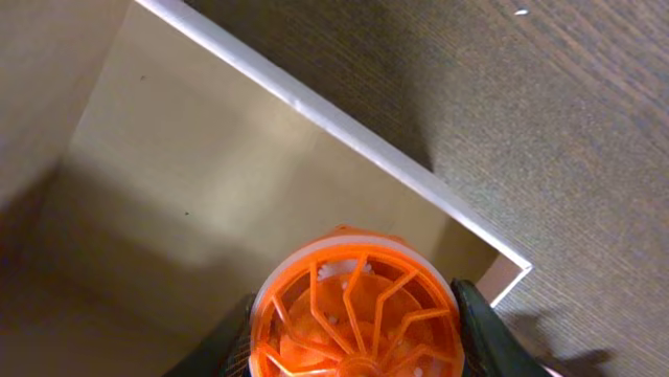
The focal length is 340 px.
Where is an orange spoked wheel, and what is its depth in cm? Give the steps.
Location: (353, 315)
Edge pixels: (255, 301), (454, 301)
Size in pixels = 454 - 255 = 199 px
Physical size ≈ 4.9 cm
Depth = focal length · physical size / size in pixels = 340 · 4.9 / 199 = 8.4 cm
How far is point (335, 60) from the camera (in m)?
0.178
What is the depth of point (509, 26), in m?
0.172
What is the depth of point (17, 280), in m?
0.207
